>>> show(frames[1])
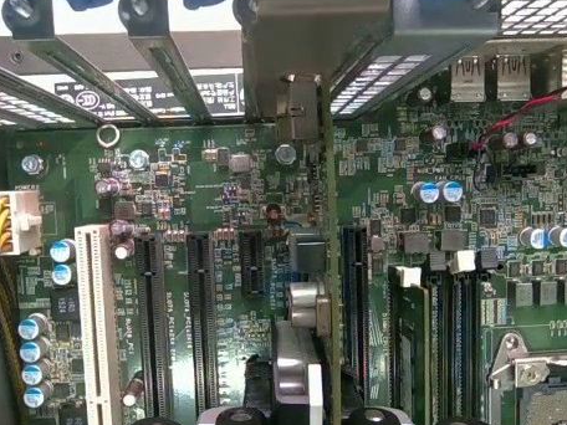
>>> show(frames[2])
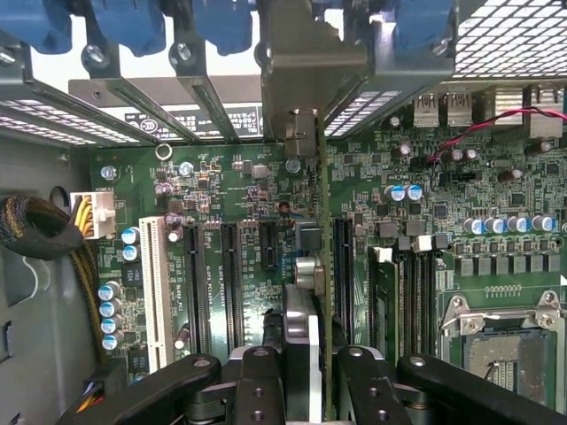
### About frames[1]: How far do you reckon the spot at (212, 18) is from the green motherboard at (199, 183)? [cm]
11.1

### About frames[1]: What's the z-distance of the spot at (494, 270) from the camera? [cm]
20.4

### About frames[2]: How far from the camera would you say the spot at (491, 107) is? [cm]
17.0

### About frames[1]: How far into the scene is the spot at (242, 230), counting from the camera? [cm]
19.4

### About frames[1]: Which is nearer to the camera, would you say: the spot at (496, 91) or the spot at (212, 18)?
spot at (212, 18)

